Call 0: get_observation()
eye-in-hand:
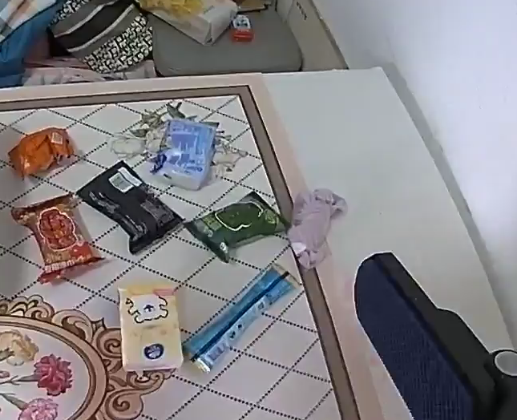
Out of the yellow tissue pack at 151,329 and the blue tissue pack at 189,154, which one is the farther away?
the blue tissue pack
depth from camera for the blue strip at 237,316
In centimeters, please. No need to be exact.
58 centimetres
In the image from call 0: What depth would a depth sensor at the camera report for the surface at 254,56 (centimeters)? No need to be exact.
128 centimetres
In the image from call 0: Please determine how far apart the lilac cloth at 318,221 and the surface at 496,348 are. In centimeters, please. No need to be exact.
35 centimetres
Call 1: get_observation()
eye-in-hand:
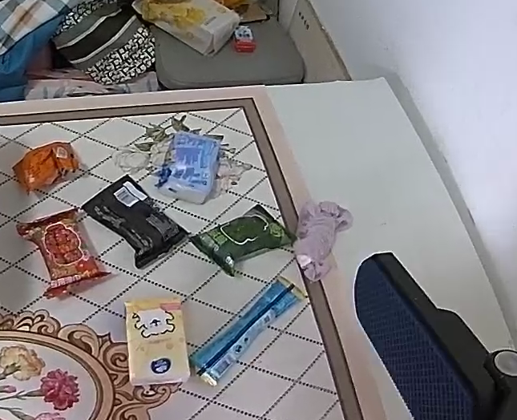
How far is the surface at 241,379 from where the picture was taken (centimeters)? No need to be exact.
57 centimetres
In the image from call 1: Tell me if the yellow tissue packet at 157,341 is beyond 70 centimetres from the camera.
no
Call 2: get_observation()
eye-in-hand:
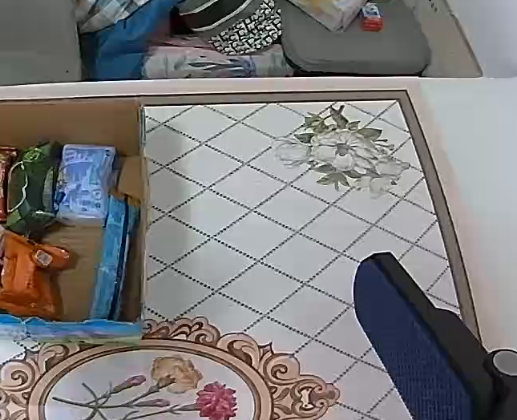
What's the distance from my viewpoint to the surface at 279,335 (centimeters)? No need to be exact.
56 centimetres
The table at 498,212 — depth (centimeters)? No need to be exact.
69 centimetres
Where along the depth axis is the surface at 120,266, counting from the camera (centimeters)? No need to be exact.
52 centimetres
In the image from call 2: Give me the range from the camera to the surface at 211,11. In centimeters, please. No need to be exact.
113 centimetres
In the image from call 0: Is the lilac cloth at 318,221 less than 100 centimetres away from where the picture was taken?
yes
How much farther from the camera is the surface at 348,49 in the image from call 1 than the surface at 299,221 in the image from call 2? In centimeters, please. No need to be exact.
51 centimetres
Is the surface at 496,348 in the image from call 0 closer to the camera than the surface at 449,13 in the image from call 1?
yes
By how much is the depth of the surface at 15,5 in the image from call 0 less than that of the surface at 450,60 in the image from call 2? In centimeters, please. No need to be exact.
15 centimetres
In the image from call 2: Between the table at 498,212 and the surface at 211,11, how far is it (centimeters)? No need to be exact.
82 centimetres
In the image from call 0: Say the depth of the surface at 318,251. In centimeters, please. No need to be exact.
66 centimetres
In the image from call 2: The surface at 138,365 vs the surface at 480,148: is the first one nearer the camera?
yes
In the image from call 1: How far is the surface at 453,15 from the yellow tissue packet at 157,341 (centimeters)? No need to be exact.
70 centimetres
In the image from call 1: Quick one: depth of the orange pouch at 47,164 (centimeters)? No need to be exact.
61 centimetres
